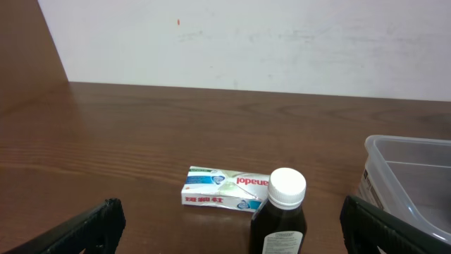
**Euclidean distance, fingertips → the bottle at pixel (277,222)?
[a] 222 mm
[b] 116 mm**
[b] 116 mm

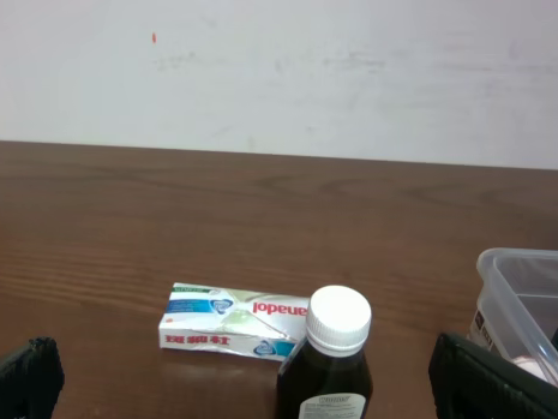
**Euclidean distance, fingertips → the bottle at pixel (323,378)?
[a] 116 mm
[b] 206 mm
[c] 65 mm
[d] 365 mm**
[a] 116 mm

